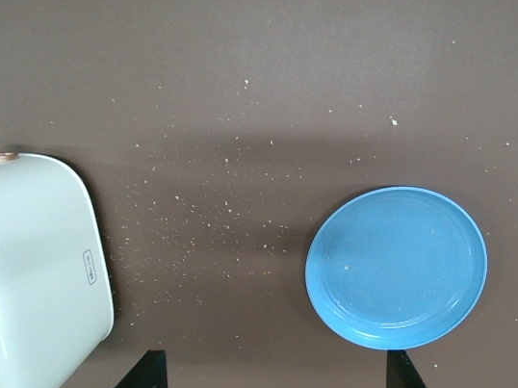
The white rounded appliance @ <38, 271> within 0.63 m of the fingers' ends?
yes
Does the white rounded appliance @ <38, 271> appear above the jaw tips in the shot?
yes
